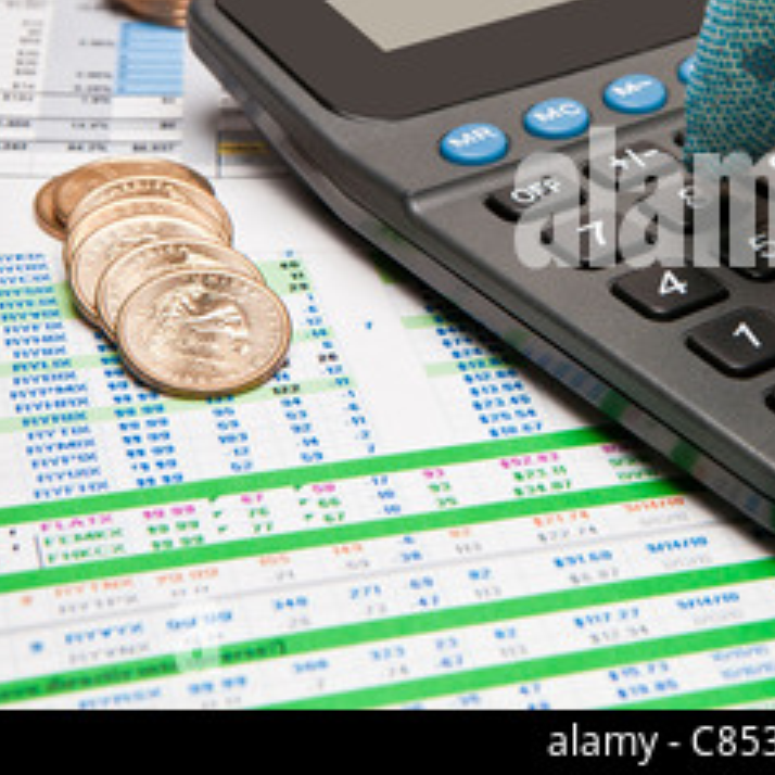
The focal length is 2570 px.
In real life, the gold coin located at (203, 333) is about 2.7 cm long.
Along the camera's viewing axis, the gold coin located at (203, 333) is 38.9 cm out.
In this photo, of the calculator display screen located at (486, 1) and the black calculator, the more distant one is the calculator display screen.
